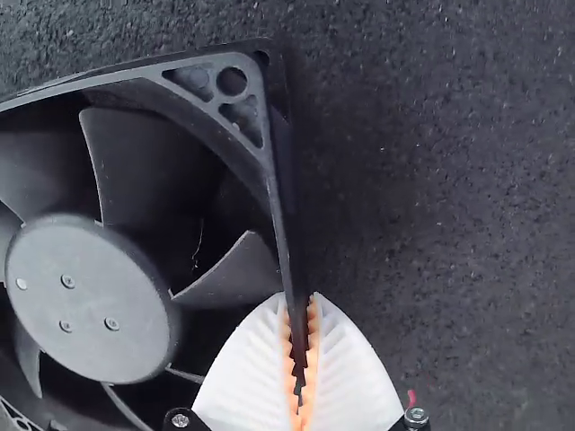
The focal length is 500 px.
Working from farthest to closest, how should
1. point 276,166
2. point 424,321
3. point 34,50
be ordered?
point 424,321, point 34,50, point 276,166

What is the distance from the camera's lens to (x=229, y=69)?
7.1 centimetres

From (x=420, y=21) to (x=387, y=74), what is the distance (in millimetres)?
14

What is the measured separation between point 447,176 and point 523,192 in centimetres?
2.0

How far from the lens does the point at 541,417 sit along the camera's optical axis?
5.41 inches

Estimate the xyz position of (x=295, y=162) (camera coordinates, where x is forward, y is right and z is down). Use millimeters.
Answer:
(106, 0, -14)

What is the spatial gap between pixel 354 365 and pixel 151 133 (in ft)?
0.227

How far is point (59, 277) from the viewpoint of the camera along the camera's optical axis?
8.8cm

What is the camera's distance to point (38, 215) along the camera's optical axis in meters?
0.084

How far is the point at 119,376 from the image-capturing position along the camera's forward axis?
0.098 metres

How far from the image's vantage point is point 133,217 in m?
0.086

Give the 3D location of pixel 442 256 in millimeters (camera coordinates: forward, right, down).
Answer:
(115, 35, 7)

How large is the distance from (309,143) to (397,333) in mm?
55

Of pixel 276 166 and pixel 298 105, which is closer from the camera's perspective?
pixel 276 166

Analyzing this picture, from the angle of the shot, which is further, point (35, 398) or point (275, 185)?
point (35, 398)

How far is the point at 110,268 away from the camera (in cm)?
8.6

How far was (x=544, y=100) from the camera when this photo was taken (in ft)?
0.318

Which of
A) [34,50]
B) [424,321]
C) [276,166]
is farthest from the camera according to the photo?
[424,321]

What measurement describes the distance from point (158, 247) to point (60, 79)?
49 mm

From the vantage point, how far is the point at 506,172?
0.344ft

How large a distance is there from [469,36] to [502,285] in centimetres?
6.3

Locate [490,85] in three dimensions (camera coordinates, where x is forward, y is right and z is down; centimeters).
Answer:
(9.7, 4.3, -3.1)

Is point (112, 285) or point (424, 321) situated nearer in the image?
point (112, 285)
